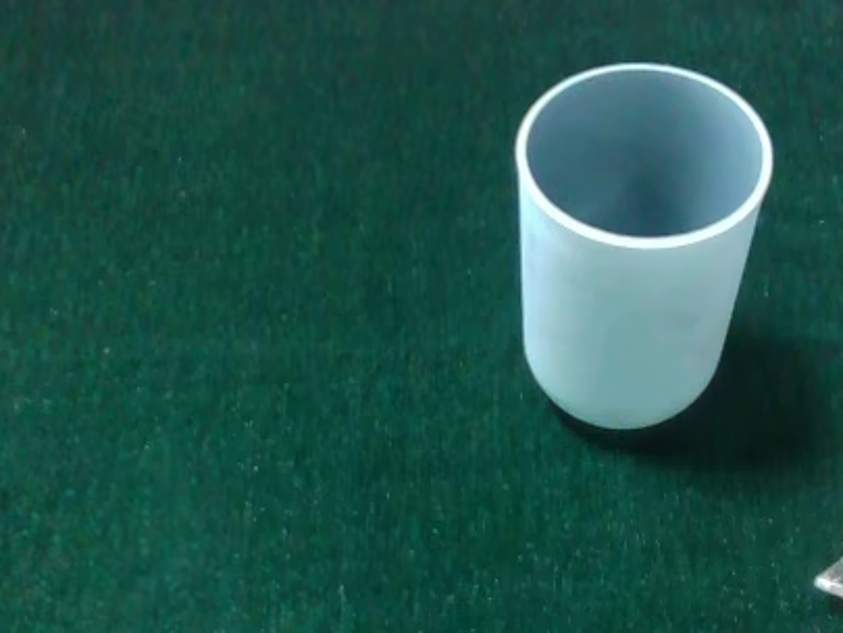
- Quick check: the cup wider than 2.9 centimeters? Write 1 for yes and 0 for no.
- 1
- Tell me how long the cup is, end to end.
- approximately 11.4 centimeters
